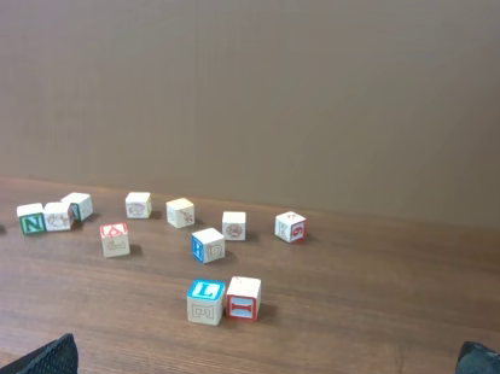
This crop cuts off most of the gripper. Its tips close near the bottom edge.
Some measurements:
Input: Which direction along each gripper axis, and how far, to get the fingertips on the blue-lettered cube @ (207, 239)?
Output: left by 0.073 meters; down by 0.149 meters; forward by 0.344 meters
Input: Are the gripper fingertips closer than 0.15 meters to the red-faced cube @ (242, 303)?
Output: no
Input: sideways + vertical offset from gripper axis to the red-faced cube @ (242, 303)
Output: left by 0.025 meters; down by 0.163 meters
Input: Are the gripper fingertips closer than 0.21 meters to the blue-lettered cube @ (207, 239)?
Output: no
